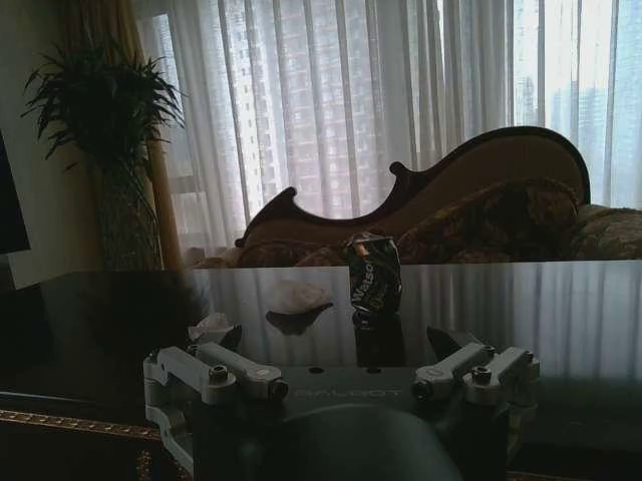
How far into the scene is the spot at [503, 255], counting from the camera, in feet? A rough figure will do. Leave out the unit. 5
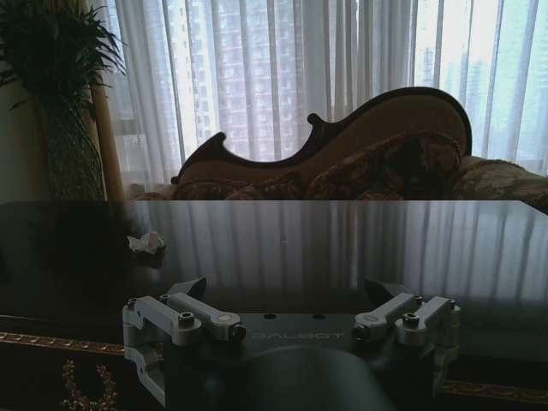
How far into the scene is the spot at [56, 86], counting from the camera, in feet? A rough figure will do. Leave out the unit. 6
